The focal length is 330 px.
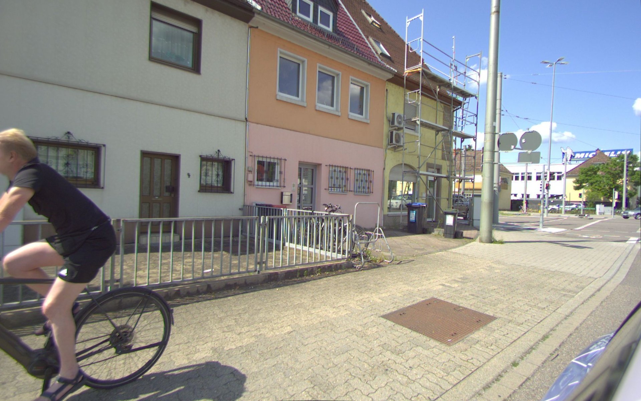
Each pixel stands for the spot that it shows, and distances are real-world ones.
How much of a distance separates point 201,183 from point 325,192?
4309 millimetres

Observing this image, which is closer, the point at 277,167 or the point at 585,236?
the point at 277,167

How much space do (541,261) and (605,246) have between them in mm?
4830

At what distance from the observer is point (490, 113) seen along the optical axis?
10.3m

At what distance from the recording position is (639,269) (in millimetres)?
7130

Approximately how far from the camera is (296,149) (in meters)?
10.8

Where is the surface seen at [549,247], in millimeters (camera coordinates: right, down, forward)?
(6772, 1417, 9607)

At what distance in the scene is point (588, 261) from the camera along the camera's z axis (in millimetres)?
7756

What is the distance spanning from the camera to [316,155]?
37.1 feet

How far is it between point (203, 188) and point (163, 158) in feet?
4.06

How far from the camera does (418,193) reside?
15.6 metres

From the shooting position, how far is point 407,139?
48.6 feet

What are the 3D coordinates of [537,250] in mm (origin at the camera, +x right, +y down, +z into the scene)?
(6005, 1394, 8998)

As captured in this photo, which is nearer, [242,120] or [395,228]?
[242,120]

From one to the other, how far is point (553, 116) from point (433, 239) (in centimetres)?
2944

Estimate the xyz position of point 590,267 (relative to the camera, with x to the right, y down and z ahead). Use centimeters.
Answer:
(586, 146, 708)

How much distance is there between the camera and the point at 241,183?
9.46 m

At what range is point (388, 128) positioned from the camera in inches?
548

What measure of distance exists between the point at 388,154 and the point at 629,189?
52.0 m

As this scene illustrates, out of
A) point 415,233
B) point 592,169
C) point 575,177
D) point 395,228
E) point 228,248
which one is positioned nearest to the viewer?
point 228,248

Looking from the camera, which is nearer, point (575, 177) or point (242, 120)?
point (242, 120)

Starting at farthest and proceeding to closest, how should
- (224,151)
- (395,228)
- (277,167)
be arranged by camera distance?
(395,228)
(277,167)
(224,151)

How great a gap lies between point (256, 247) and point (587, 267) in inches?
286
